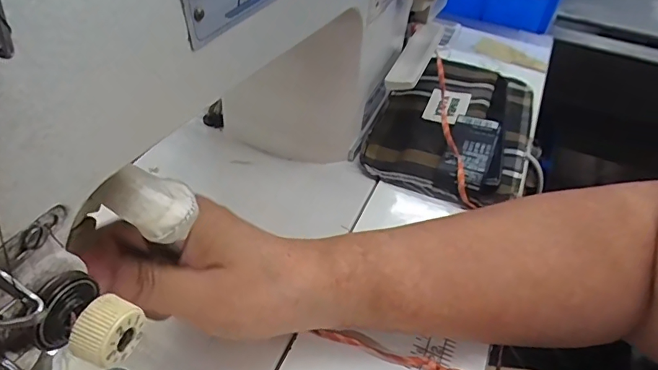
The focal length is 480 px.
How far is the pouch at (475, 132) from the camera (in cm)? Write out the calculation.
Opposite edges: (378, 115), (527, 161)
Actual span ≈ 14.1 cm
Apparent span = √((527 − 378)² + (161 − 115)²) = 156 px
Depth = focal length × actual span / apparent span = 480 × 14.1 / 156 = 43.4 cm
